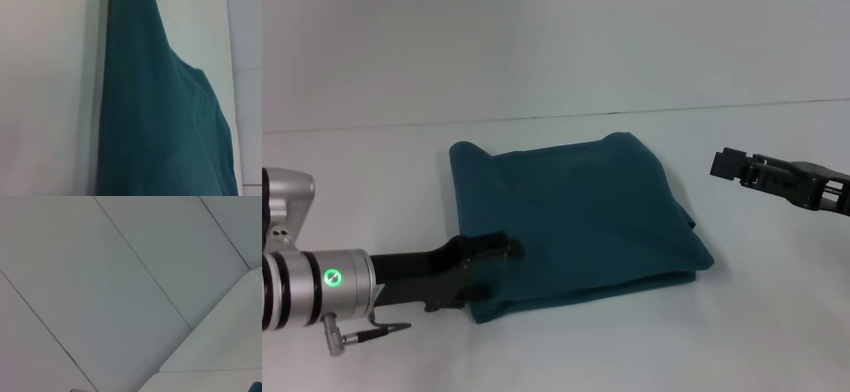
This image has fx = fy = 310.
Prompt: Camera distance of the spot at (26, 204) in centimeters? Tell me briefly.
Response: 96.9cm, roughly.

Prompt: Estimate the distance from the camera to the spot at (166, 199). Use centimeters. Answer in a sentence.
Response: The camera is 117.5cm from the spot at (166, 199).

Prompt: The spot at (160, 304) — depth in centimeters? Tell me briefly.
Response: Estimated at 110.2cm.

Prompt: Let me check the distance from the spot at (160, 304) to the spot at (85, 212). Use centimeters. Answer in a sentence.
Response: That's roughly 40.6cm.

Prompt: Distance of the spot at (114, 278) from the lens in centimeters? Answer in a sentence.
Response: It's about 104.3cm away.

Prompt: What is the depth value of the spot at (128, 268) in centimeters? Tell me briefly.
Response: About 107.3cm.

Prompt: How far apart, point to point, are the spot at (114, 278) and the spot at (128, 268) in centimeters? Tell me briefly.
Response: Looks like 6.9cm.

